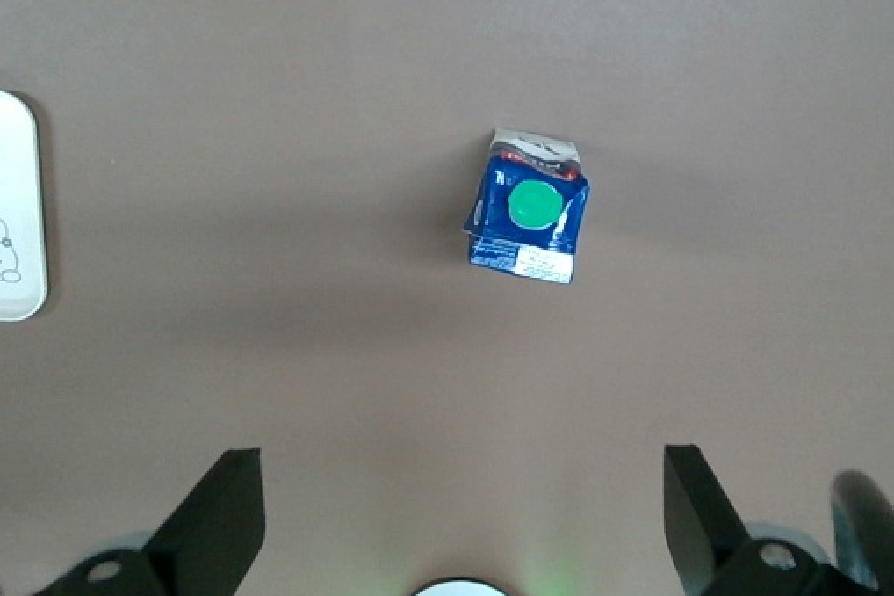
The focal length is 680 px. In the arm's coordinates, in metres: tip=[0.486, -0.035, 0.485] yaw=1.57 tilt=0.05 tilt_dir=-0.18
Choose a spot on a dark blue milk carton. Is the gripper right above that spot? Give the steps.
Dark blue milk carton: pixel (526, 220)
Spot straight below the gripper: (491, 228)
Error right in the image ~ 0.022 m
Error up in the image ~ 0.006 m
Image right, in the arm's axes = (cos(yaw), sin(yaw)) = (cos(1.57), sin(1.57)) = (0.001, 1.000)
Image up, in the arm's axes = (-sin(yaw), cos(yaw)) = (-1.000, 0.001)
Move = error right * image right + error up * image up = 0.022 * (0.001, 1.000) + 0.006 * (-1.000, 0.001) = (-0.006, 0.022) m
Target = tip + move = (0.486, -0.035) + (-0.006, 0.022) = (0.480, -0.013) m
Distance to move = sqrt((-0.006)**2 + 0.022**2) = 0.023 m
Lined up (within 0.02 m)? 0.023 >= 0.02, so no
